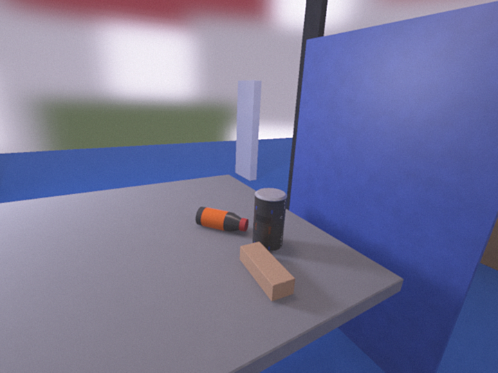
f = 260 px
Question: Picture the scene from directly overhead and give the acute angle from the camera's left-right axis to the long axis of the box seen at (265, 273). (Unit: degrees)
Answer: 64

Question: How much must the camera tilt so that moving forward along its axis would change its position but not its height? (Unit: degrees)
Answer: 19

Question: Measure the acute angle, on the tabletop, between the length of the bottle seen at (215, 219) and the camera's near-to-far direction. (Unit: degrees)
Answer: 71

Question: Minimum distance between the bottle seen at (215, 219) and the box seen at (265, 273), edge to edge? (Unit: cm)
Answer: 7.6

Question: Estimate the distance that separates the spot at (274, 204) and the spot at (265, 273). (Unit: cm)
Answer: 13.3

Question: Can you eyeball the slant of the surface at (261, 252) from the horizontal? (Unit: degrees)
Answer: 0

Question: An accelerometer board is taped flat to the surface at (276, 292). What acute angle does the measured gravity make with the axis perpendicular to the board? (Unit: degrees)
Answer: 90

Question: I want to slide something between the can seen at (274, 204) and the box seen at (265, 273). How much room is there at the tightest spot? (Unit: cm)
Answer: 1.2

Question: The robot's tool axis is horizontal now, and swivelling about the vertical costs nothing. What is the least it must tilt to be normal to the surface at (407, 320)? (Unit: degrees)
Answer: 0

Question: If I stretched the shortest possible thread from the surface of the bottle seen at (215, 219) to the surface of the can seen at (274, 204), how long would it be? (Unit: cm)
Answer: 2.6

